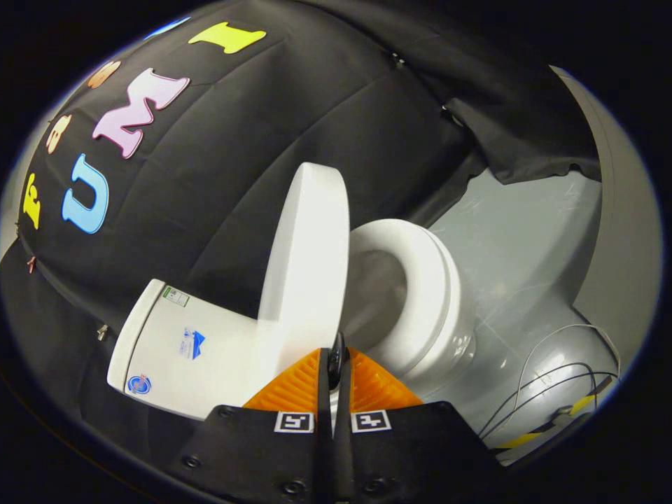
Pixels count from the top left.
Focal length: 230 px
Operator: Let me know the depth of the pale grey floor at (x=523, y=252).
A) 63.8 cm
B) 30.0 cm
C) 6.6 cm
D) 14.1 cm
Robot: A
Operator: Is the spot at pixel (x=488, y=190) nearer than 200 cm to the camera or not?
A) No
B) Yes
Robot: B
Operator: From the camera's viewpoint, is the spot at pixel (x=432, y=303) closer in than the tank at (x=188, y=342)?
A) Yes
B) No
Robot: A
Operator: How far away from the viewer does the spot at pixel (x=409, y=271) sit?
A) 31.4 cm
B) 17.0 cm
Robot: A
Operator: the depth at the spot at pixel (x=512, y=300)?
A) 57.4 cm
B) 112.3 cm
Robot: A
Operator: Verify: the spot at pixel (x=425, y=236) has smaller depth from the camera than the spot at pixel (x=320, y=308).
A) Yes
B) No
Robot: B
